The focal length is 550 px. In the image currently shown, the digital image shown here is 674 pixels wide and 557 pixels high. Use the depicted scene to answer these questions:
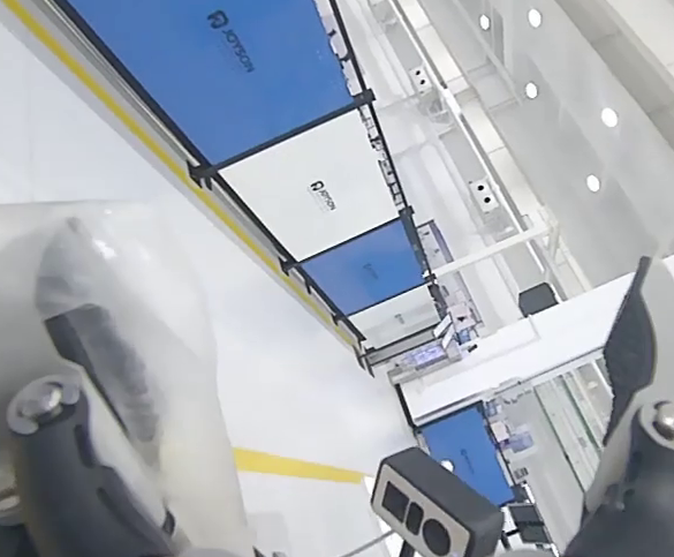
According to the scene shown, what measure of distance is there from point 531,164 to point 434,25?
9.136 ft

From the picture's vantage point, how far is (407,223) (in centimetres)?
421.6

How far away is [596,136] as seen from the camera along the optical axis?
7687 millimetres

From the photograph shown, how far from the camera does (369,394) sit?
5556 millimetres

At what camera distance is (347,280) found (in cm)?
474.9

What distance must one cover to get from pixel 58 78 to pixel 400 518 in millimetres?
2268

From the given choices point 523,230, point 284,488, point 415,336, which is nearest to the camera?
point 284,488

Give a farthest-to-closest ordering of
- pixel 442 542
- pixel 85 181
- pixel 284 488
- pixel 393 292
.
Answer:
pixel 393 292
pixel 284 488
pixel 85 181
pixel 442 542

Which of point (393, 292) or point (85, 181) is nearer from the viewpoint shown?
point (85, 181)

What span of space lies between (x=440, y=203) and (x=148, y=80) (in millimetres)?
5668

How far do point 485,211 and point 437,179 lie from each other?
0.839 metres

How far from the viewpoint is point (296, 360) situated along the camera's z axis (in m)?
3.701

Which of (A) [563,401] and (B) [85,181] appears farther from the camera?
(A) [563,401]

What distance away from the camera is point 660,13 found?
6.795 metres

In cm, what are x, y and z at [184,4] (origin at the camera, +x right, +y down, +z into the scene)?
(-64.1, -115.3, 224.5)

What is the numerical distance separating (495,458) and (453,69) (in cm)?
578.9

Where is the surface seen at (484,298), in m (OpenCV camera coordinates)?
(2.057, 0.268, 7.601)

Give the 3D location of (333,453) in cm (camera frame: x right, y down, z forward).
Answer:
(-1.6, 114.0, 368.4)

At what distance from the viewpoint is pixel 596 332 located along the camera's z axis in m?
6.563

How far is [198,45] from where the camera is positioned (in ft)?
7.968

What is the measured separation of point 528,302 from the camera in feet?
23.537

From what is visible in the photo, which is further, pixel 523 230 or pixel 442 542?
pixel 523 230

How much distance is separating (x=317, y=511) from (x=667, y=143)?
709.9 cm
